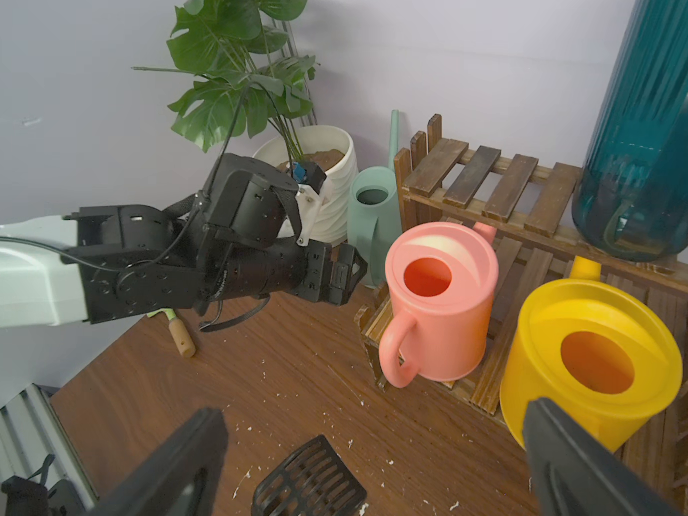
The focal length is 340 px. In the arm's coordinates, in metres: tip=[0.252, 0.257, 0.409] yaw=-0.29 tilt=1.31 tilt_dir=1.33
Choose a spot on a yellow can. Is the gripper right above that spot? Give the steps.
Yellow can: at (595, 356)
Going straight down, the gripper lands: below the image
Error right in the image ≈ 0.131 m
Error up in the image ≈ 0.081 m
Image right, in the arm's axes = (cos(yaw), sin(yaw)) = (cos(-0.29), sin(-0.29)) = (0.958, -0.286)
Image up, in the arm's axes = (-sin(yaw), cos(yaw)) = (0.286, 0.958)
Move = error right * image right + error up * image up = 0.131 * (0.958, -0.286) + 0.081 * (0.286, 0.958) = (0.149, 0.040) m
Target = tip + move = (0.252, 0.257) + (0.149, 0.040) = (0.401, 0.297) m
Distance to move = sqrt(0.149^2 + 0.040^2) = 0.154 m
Lined up (within 0.02 m)? 0.154 >= 0.02, so no
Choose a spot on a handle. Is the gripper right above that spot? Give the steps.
Handle: at (399, 374)
Going straight down, the gripper lands: below the image
Error right in the image ≈ -0.008 m
Error up in the image ≈ 0.103 m
Image right, in the arm's axes = (cos(yaw), sin(yaw)) = (cos(-0.29), sin(-0.29)) = (0.958, -0.286)
Image up, in the arm's axes = (-sin(yaw), cos(yaw)) = (0.286, 0.958)
Move = error right * image right + error up * image up = -0.008 * (0.958, -0.286) + 0.103 * (0.286, 0.958) = (0.022, 0.101) m
Target = tip + move = (0.252, 0.257) + (0.022, 0.101) = (0.274, 0.358) m
Distance to move = sqrt(0.022^2 + 0.101^2) = 0.103 m
Lined up (within 0.02 m)? 0.103 >= 0.02, so no
